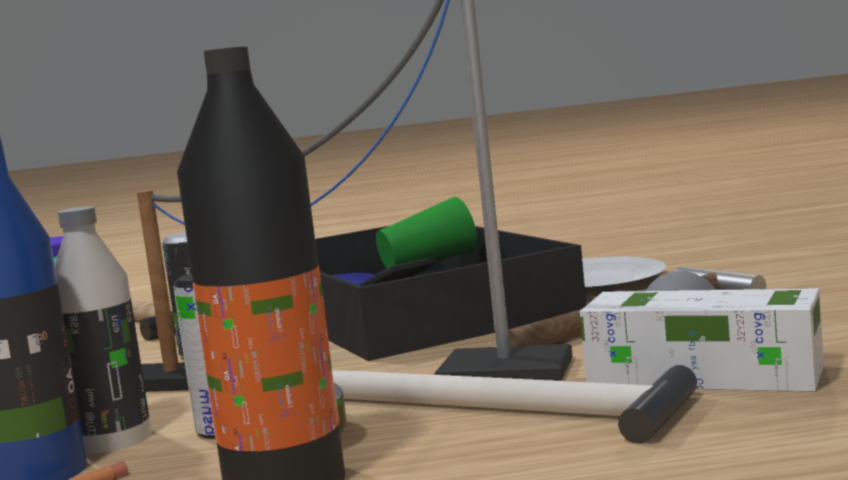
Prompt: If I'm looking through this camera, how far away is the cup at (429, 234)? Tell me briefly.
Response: Maybe 1.349 meters.

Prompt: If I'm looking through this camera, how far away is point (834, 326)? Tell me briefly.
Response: Maybe 1.055 meters.

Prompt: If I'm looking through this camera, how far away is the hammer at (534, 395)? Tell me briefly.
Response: Maybe 0.890 meters.

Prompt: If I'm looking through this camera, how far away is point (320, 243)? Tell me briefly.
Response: Maybe 1.483 meters.

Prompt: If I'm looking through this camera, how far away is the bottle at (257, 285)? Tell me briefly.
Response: Maybe 0.742 meters.

